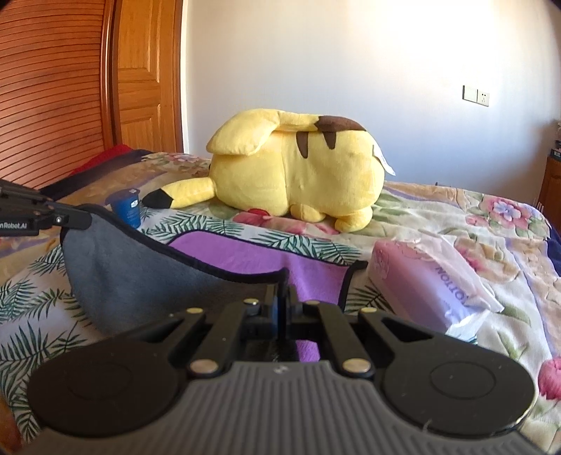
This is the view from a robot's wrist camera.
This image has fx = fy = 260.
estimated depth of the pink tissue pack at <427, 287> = 9.1 in
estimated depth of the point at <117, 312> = 7.1 in
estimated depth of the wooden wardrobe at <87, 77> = 22.9 in
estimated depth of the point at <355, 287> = 12.6 in
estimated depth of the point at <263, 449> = 1.3 in
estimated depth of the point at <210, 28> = 52.7 in
